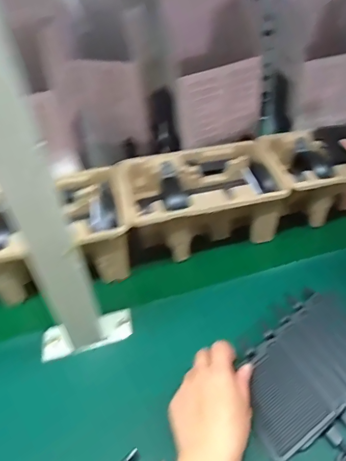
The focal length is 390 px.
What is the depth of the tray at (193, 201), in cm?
60.7
